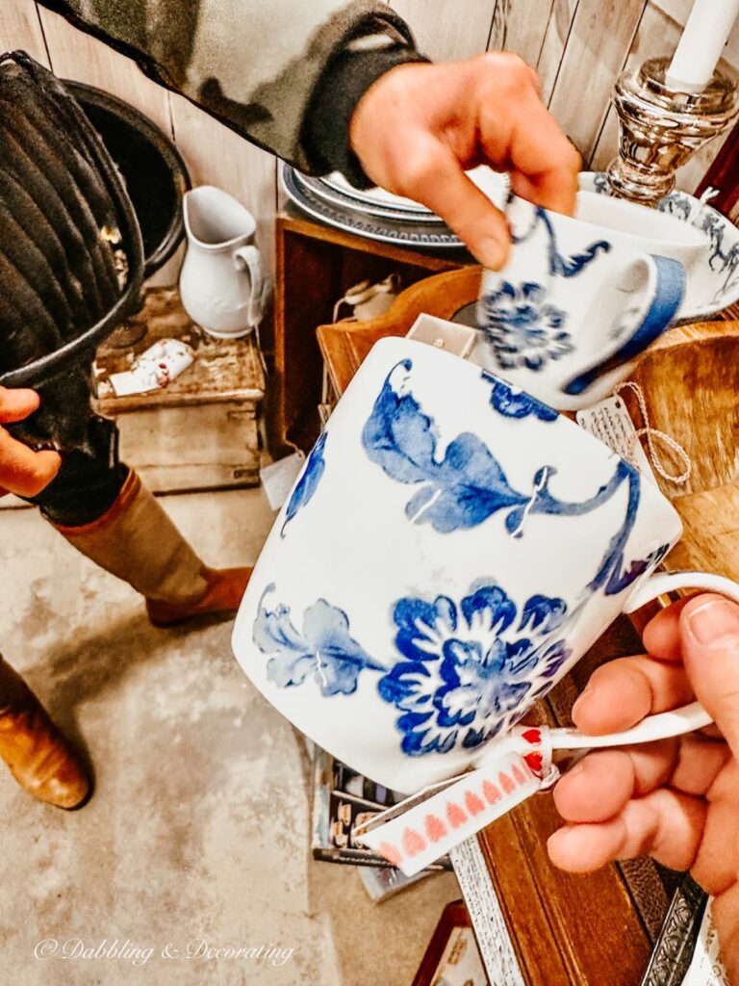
How much length does the white ceramic pitcher have?
[A] 0.7 ft
[B] 0.3 ft
[C] 0.5 ft
[A]
How broad is the white ceramic pitcher?
[A] 0.4 ft
[B] 0.8 ft
[A]
